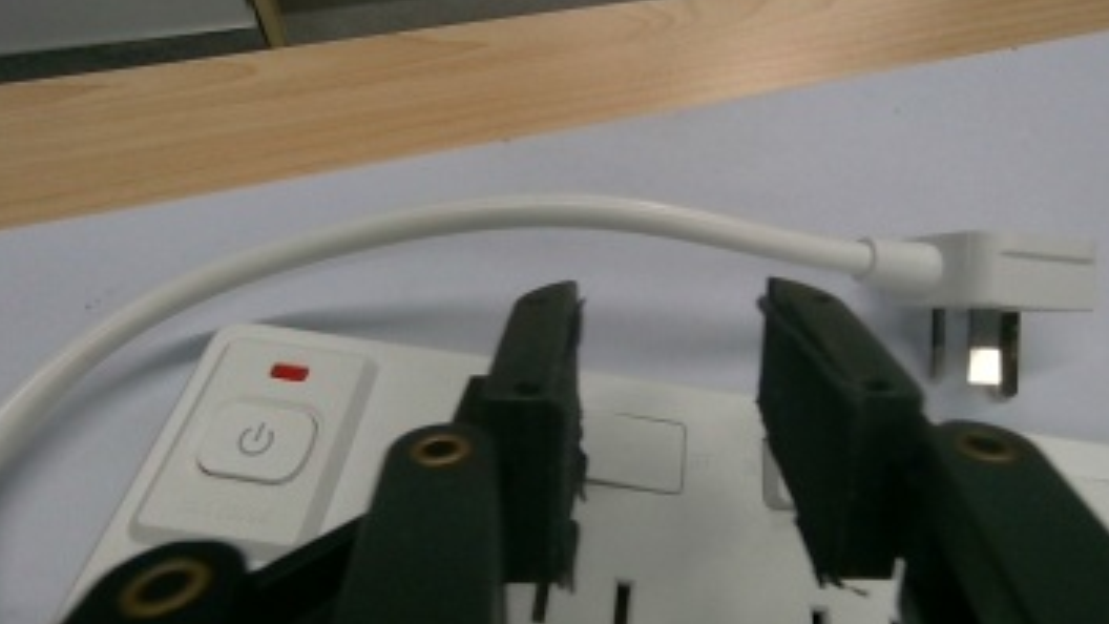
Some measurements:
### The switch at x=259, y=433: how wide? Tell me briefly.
roughly 1.8 centimetres

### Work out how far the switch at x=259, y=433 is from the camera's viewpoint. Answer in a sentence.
The switch at x=259, y=433 sits about 11.7 centimetres away.

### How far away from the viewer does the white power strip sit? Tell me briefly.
Depth: 10.9 centimetres.

